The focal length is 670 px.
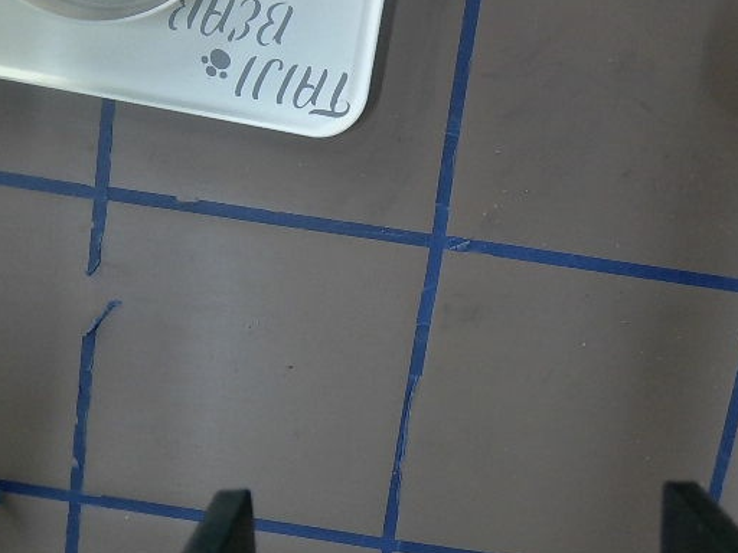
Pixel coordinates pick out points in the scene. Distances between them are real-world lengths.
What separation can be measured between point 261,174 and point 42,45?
0.582 feet

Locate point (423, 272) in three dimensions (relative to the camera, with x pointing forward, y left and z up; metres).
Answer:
(0.482, -0.039, 0.003)

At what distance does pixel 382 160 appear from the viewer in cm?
47.0

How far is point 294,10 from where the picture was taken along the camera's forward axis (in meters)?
0.457

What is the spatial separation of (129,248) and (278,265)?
0.357 feet

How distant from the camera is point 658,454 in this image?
49.1 centimetres

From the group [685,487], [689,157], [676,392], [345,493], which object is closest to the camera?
[685,487]

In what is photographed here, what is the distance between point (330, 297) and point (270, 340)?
56mm

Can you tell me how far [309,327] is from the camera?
49.6cm

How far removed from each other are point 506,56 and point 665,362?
249 millimetres

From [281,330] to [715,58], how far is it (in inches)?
14.20

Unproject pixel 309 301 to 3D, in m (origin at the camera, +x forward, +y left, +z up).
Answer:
(0.492, 0.044, -0.018)

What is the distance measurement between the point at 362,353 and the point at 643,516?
0.248 metres

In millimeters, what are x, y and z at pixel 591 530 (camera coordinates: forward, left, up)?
(506, -170, -195)

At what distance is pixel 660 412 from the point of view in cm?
48.5

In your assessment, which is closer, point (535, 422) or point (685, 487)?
point (685, 487)

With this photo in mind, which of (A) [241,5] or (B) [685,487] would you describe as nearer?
(B) [685,487]

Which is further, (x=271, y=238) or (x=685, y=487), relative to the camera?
(x=271, y=238)

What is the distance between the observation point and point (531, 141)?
45.9 cm

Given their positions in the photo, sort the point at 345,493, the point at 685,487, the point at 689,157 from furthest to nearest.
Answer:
1. the point at 345,493
2. the point at 689,157
3. the point at 685,487

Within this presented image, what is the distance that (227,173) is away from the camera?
481 mm

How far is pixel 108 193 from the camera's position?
48.9 centimetres

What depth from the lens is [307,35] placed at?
1.507 feet
